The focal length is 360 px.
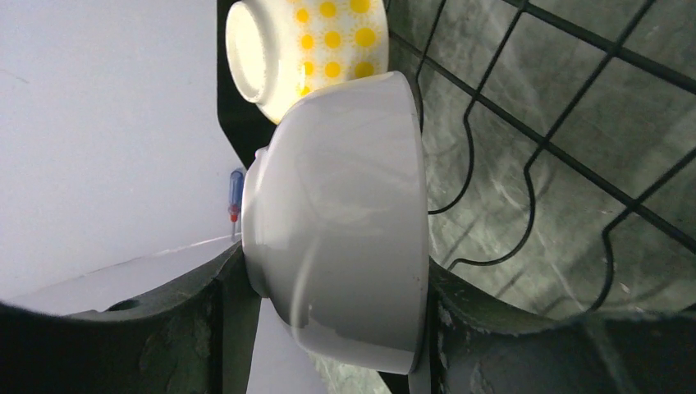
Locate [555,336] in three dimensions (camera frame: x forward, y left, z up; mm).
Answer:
(42, -25, -16)

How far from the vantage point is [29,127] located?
1.140ft

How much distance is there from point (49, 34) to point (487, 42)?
360 mm

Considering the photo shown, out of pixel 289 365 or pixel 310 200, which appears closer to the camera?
pixel 310 200

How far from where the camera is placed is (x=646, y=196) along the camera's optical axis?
4.38 inches

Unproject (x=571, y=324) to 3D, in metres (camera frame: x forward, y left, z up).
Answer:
(0.039, -0.025, -0.014)

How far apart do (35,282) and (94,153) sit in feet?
0.777

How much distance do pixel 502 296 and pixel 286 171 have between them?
0.154 meters

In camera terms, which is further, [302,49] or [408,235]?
[302,49]

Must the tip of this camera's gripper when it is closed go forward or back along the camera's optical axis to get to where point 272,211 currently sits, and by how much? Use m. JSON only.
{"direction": "back", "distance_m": 0.050}

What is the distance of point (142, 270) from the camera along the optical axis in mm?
553

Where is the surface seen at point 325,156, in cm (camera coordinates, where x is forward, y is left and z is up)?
(9.5, 0.6, 1.1)

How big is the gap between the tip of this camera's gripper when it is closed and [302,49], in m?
0.096

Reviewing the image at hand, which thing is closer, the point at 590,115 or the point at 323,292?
the point at 323,292

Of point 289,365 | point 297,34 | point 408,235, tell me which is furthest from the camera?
point 289,365

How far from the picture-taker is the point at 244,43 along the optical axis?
0.658 feet

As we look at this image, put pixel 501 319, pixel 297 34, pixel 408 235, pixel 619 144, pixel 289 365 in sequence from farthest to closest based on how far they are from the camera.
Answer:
pixel 289 365
pixel 297 34
pixel 619 144
pixel 408 235
pixel 501 319

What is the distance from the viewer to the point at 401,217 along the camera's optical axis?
0.289 feet

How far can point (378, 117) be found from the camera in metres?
0.096

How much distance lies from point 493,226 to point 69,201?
1.572 feet

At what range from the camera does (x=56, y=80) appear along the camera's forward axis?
1.085 ft

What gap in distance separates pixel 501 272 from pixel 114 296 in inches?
21.27

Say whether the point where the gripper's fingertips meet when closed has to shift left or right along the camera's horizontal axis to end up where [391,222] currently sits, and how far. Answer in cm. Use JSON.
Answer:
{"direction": "right", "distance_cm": 1.7}

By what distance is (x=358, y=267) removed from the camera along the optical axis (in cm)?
9.1

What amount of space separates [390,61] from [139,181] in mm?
389

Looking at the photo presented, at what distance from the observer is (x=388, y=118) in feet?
0.313

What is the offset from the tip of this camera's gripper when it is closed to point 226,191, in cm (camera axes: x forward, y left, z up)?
(40.5, 18.3, 2.9)
